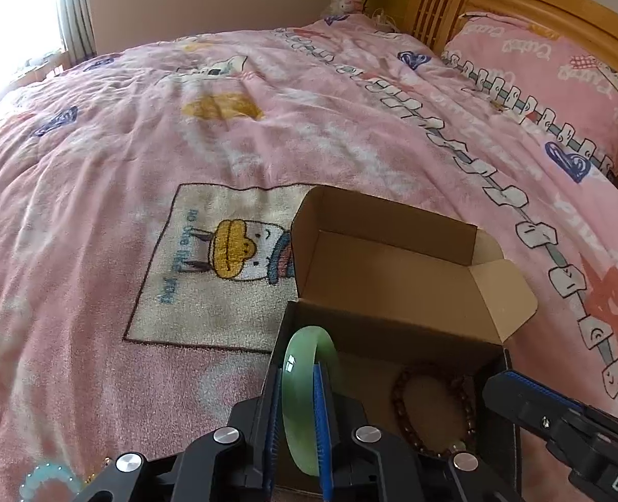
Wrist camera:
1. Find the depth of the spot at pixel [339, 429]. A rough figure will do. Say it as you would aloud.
eight centimetres
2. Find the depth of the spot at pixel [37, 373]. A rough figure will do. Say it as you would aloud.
fifteen centimetres
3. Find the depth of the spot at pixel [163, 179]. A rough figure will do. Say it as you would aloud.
thirty centimetres
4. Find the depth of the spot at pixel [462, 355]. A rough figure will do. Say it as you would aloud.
eighteen centimetres
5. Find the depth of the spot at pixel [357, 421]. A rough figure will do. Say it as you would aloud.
eight centimetres
